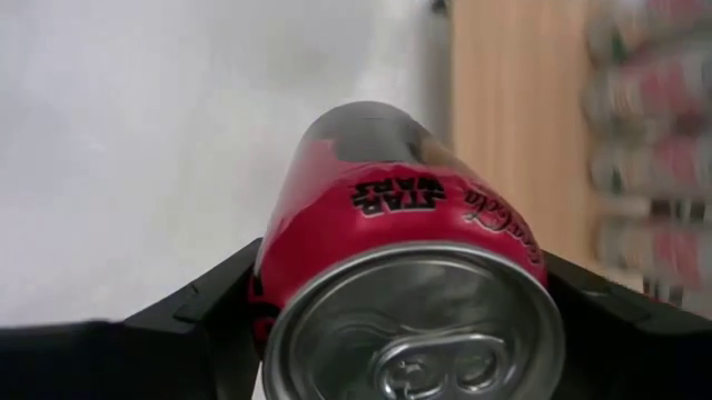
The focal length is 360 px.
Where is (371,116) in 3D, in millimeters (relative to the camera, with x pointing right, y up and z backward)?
(6, 32, -135)

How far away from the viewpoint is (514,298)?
0.228ft

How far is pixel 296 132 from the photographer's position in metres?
0.32

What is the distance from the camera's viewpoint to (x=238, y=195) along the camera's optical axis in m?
0.31

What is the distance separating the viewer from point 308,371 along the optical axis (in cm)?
7.3

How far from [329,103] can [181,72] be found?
0.12m

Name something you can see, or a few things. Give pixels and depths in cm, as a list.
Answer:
- red can (402,222): 6.7 cm

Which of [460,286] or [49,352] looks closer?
[49,352]

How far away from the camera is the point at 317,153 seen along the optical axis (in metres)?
0.10

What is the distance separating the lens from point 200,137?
30.0 centimetres

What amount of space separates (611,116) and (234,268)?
32.6cm

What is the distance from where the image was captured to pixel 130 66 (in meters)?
0.29

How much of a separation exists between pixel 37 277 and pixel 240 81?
0.22m

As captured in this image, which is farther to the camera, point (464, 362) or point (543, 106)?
point (543, 106)

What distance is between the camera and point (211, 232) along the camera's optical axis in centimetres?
30.5

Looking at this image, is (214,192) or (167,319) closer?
(167,319)

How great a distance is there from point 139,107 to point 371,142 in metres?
0.27

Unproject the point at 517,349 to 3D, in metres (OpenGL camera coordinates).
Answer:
(0.033, -0.030, -0.073)
